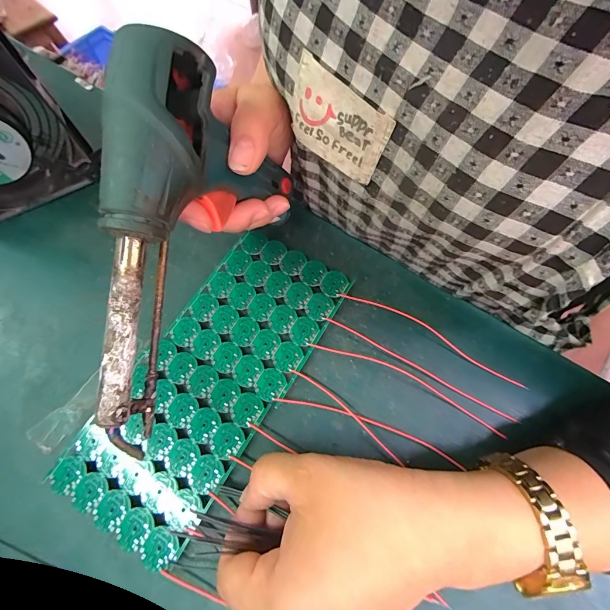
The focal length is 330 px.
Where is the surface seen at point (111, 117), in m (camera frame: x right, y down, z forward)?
(-0.077, -0.074, 0.132)

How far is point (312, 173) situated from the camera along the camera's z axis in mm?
224

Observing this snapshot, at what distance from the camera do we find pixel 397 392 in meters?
0.23

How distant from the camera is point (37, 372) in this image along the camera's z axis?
23.8cm

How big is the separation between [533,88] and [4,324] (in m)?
0.34

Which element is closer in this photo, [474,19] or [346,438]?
[474,19]

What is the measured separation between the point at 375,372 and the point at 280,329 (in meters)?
0.07

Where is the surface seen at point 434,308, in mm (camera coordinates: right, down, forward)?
(96, 3, 249)

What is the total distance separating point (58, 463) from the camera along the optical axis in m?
0.21

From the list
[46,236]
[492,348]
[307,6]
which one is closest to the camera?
[307,6]

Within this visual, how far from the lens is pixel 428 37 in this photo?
126 millimetres

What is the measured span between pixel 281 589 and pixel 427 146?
18.6 centimetres

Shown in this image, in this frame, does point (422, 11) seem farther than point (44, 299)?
No

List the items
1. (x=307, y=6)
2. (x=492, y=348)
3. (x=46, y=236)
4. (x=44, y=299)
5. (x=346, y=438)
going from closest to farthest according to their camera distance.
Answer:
(x=307, y=6) < (x=346, y=438) < (x=492, y=348) < (x=44, y=299) < (x=46, y=236)

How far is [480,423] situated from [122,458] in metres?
0.23

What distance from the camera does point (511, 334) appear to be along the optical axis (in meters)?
0.24

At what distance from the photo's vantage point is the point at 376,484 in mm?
148

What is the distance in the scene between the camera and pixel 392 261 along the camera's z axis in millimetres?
264

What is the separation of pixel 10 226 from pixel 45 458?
0.678ft

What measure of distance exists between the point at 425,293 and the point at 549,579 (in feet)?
0.56

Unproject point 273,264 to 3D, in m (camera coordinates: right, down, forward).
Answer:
(-0.024, -0.032, 0.259)

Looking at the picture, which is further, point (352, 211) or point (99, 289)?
point (99, 289)

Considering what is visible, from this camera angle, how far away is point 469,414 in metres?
0.22
